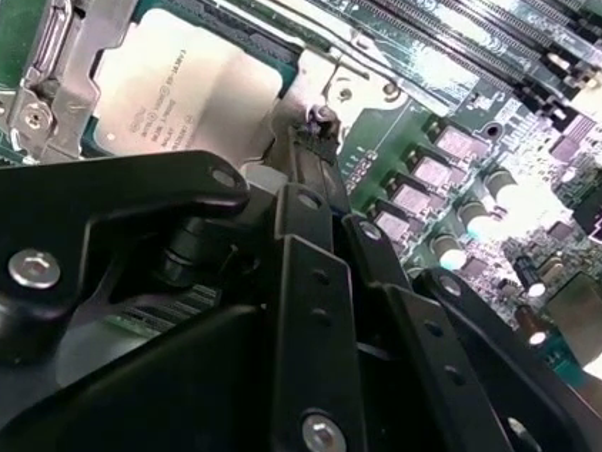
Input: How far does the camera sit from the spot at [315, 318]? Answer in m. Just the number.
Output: 0.083
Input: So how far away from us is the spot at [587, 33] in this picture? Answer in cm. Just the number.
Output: 14.0
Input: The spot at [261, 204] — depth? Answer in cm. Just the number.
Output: 11.8
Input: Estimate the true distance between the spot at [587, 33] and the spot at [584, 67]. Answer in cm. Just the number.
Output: 0.9
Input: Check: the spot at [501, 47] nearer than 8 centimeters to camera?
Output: No
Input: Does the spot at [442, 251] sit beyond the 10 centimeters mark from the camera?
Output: Yes
